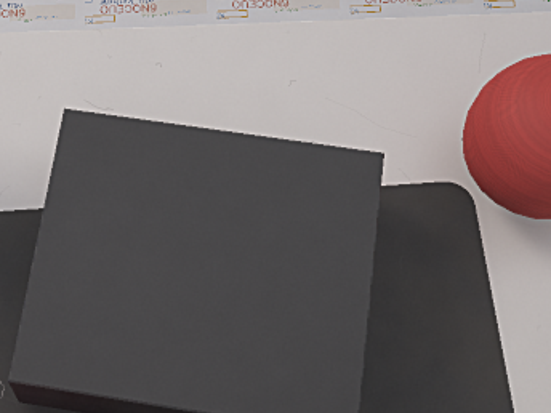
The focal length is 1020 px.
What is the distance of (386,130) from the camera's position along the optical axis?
0.518 metres

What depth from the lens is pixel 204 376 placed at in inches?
16.27

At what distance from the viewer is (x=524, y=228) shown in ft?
1.662

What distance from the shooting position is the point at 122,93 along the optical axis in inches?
20.03

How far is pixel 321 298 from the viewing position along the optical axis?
0.433m

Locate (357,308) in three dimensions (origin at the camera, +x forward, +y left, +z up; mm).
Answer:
(433, -34, -43)

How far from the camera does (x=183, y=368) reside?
41.3 cm

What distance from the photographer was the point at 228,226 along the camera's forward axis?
17.33 inches

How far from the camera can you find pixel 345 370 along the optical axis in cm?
42.2

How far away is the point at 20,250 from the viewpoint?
0.469 meters
